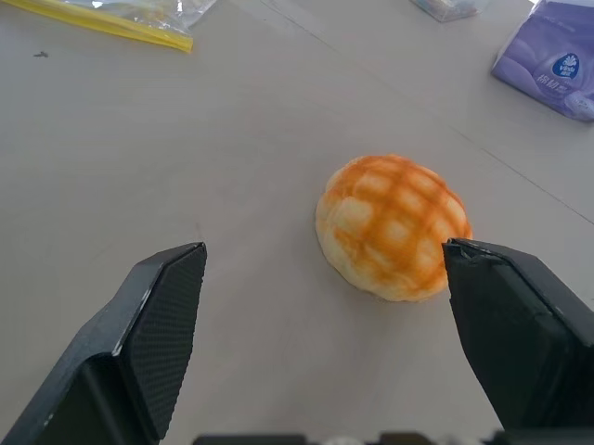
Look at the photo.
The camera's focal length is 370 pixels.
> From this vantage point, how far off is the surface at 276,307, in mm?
about 182 mm
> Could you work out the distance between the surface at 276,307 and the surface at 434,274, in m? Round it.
about 0.08 m
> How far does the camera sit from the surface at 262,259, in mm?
about 198 mm
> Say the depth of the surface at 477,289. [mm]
about 81 mm
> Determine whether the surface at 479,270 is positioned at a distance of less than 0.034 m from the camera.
nope
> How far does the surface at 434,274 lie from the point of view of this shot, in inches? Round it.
about 7 in
